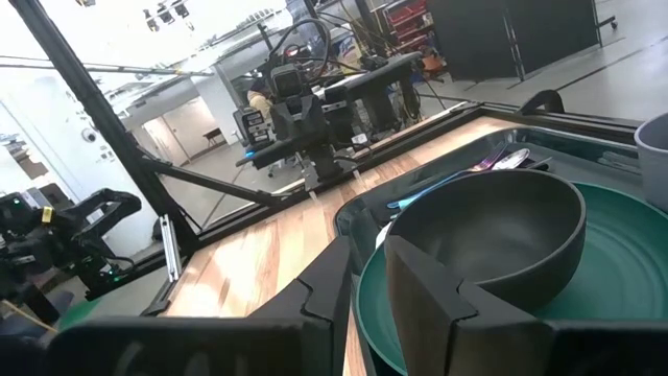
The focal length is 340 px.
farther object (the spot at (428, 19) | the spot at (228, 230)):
the spot at (428, 19)
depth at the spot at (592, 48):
3572 millimeters
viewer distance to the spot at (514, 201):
314 millimeters
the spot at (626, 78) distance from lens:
2750 millimeters
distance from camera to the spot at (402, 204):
534 millimeters
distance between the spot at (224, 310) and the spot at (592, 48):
4546 millimeters
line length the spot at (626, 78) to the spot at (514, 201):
3419 millimeters
